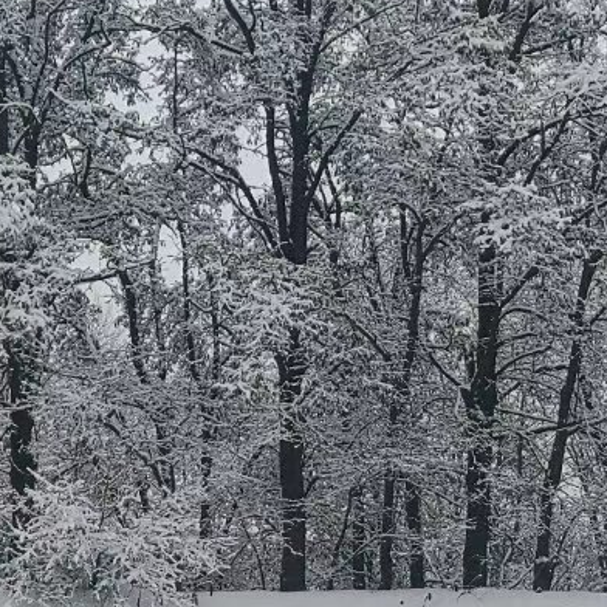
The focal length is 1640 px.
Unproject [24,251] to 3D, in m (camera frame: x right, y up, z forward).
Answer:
(-3.74, 0.69, 21.84)

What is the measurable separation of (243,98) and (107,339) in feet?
24.8

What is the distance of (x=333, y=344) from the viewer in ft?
71.3

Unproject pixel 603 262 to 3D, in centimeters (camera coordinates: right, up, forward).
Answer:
(418, 57, 2311)

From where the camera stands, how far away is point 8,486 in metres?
27.3

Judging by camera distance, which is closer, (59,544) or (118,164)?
(59,544)

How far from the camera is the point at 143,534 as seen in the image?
18162 mm

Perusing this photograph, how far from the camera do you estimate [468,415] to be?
21.4m

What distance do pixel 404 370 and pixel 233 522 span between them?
10.3 ft

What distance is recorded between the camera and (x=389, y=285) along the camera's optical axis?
88.0 feet

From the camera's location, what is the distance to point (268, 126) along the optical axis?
907 inches

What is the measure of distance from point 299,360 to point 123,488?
296 centimetres

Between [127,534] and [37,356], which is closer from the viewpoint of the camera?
[127,534]

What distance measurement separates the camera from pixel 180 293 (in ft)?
81.4

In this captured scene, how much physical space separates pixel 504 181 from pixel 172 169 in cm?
514

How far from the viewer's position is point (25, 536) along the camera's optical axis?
17859 mm

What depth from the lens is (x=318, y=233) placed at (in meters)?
24.9

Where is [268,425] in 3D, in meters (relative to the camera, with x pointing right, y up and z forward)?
(-0.45, -1.56, 21.15)

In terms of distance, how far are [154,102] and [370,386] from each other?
629cm

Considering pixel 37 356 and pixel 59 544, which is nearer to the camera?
pixel 59 544

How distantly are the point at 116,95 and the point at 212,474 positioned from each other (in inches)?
256
